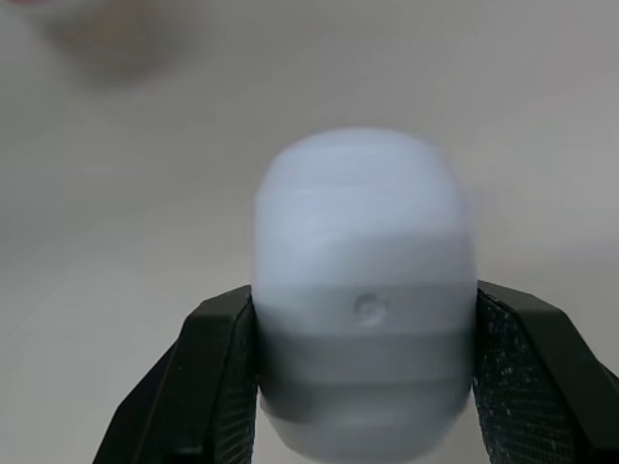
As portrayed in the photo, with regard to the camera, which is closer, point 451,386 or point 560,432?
point 560,432

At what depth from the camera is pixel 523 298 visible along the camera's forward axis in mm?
82

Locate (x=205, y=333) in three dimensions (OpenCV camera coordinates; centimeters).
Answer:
(-1.5, 1.5, 7.2)

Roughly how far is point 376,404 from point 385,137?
48 millimetres

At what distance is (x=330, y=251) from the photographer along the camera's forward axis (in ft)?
0.27

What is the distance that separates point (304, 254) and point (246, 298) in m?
0.01

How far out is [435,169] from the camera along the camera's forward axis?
3.73 inches

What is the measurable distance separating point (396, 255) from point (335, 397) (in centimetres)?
2.6

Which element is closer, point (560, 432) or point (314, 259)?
point (560, 432)

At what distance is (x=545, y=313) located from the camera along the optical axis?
73mm

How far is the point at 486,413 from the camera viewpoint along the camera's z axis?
0.272 feet

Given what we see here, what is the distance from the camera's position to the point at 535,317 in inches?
2.84

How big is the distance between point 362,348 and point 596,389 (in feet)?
0.11

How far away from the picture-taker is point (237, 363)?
7.2cm

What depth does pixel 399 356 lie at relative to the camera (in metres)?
0.08

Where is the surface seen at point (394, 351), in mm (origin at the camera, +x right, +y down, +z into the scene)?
(14, 20, 82)

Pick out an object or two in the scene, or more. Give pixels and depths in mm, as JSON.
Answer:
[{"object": "rounded white translucent plastic lid", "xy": [363, 287], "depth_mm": 81}]
